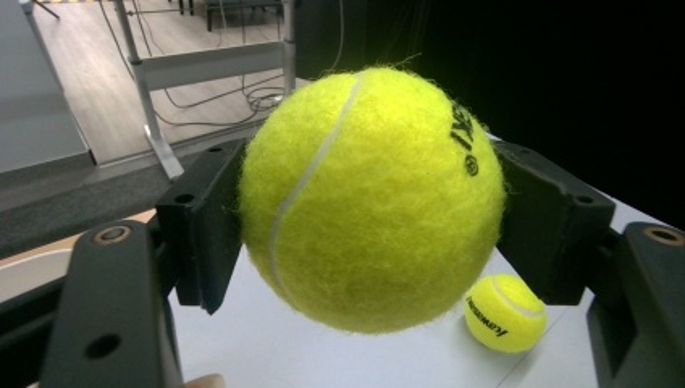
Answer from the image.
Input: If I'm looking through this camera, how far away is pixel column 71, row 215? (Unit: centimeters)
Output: Depth: 132.0 cm.
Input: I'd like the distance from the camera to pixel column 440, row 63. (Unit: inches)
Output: That's 59.3 in.
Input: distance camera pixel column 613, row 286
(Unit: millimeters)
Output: Somewhere near 73 mm.
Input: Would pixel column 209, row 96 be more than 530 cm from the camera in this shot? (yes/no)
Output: no
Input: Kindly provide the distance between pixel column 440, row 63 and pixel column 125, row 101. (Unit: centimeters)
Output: approx 181.8 cm
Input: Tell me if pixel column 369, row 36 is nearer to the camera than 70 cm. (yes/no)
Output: no
